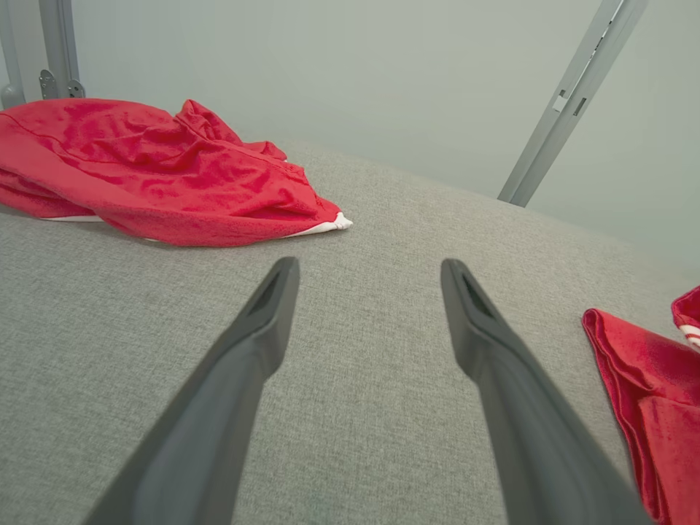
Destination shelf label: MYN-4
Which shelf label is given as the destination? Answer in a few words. Shelf label MYN-4
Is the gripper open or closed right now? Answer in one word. Open
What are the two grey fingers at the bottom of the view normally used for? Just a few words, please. Gripping and picking things up
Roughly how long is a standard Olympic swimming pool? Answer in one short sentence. An Olympic swimming pool is 50 metres long.
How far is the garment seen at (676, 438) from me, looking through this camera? roughly 0.200 meters
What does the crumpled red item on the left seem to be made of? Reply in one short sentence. It seems to be made of soft fabric.
